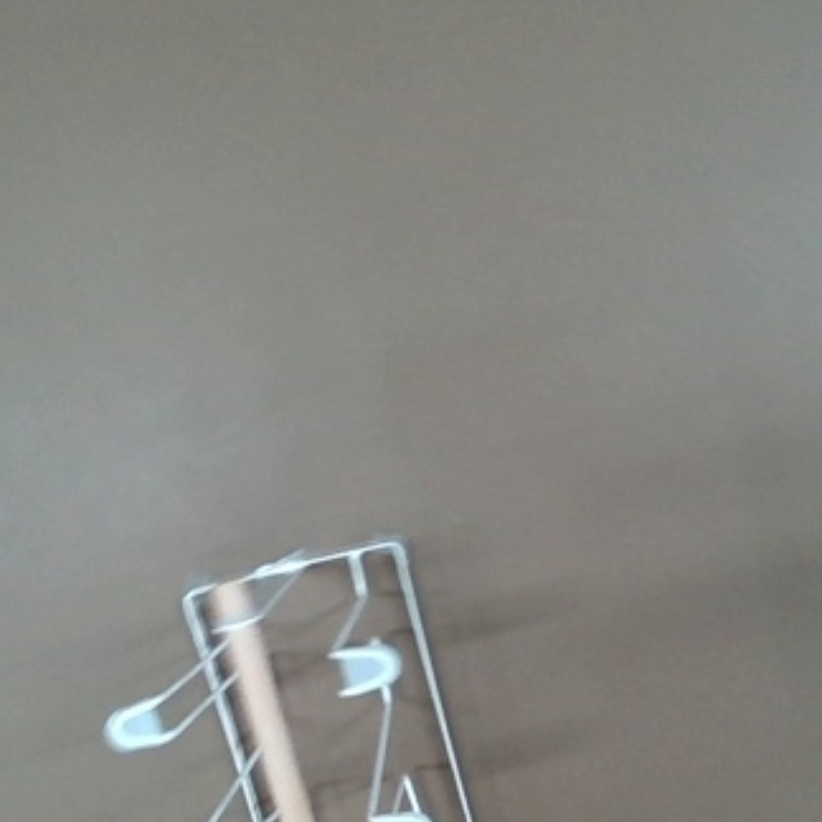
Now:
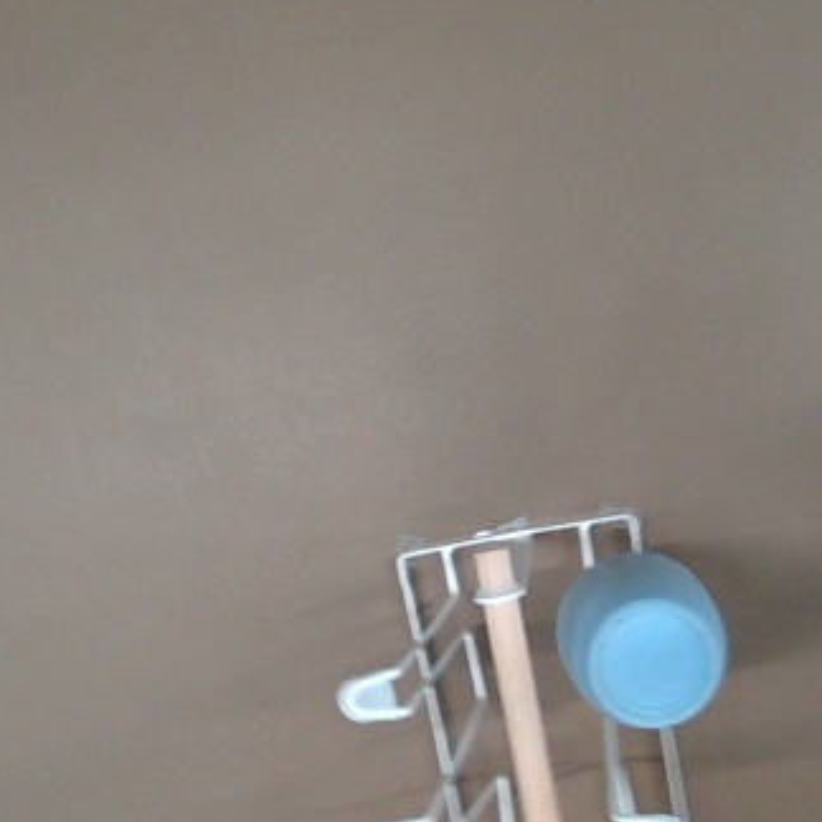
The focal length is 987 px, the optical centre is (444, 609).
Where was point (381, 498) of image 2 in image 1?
[166, 540]
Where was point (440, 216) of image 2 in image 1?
[202, 277]
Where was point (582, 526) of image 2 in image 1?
[352, 555]
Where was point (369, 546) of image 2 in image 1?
[159, 586]
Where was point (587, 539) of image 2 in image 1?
[358, 566]
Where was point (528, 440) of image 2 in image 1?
[299, 479]
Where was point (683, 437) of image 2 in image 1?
[440, 470]
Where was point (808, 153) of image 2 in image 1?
[527, 214]
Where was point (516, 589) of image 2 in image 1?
[253, 616]
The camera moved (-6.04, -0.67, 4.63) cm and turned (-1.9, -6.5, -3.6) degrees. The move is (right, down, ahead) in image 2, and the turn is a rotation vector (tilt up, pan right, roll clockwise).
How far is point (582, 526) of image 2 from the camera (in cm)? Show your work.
Same point in image 1: (352, 555)
Lens distortion: small
Corrected for the turn = (352, 555) rotated by (1.9, 6.5, 3.6) degrees = (469, 520)
Parallax in x = 469 - 582 = -113 px
Pixels from centre = 469 - 444 = 25 px
Depth = (focal length * move right - pixels from centre * move ahead) / parallax = (987 * (-6.04) - 25 * 4.63) / (-113) = (-5961.48 - 115.75) / (-113) = -6077.23 / (-113) = 53.8 cm
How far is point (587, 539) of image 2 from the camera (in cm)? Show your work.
Same point in image 1: (358, 566)
Lens distortion: small
Corrected for the turn = (358, 566) rotated by (1.9, 6.5, 3.6) degrees = (474, 532)
Parallax in x = 474 - 587 = -113 px
Pixels from centre = 474 - 444 = 30 px
Depth = (focal length * move right - pixels from centre * move ahead) / parallax = (987 * (-6.04) - 30 * 4.63) / (-113) = (-5961.48 - 138.9) / (-113) = -6100.38 / (-113) = 54.0 cm
